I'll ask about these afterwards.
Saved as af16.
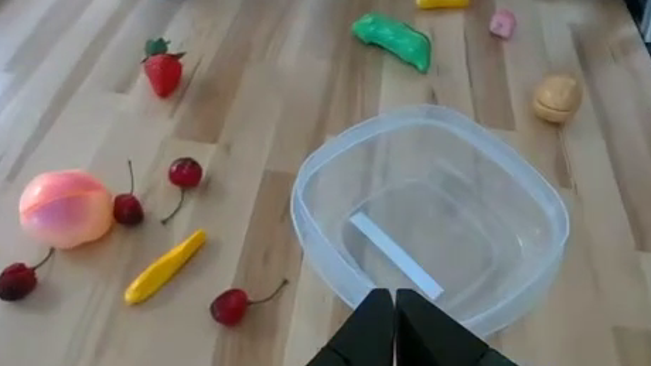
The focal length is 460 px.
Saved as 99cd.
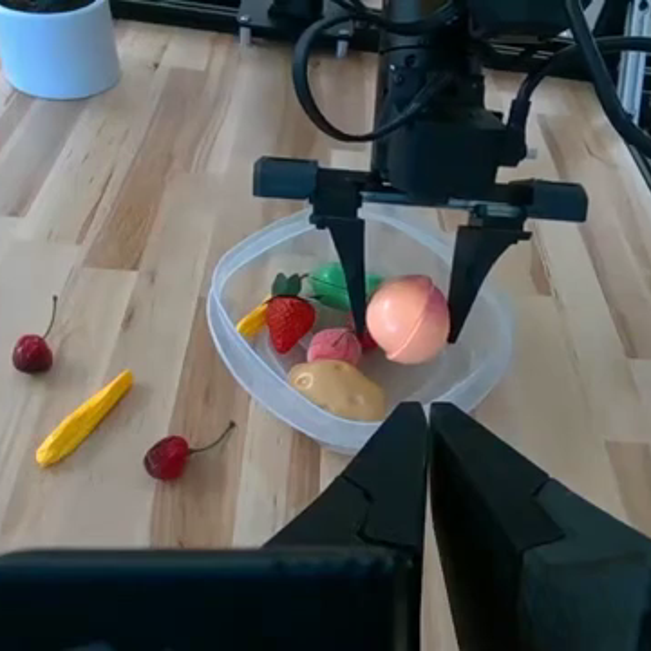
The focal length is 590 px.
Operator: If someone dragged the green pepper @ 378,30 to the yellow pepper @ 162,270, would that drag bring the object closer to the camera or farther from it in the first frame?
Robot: closer
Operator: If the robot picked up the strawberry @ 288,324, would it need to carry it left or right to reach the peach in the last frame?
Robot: right
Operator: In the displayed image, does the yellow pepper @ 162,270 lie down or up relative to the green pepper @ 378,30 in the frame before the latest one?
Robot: down
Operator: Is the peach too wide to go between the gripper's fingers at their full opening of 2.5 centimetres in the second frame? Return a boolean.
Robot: true
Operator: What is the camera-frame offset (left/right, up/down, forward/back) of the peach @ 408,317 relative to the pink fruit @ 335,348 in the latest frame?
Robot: 4.2 centimetres right, 1.8 centimetres up, 2.4 centimetres back
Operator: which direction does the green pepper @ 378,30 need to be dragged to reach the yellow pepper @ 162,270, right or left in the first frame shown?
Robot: left
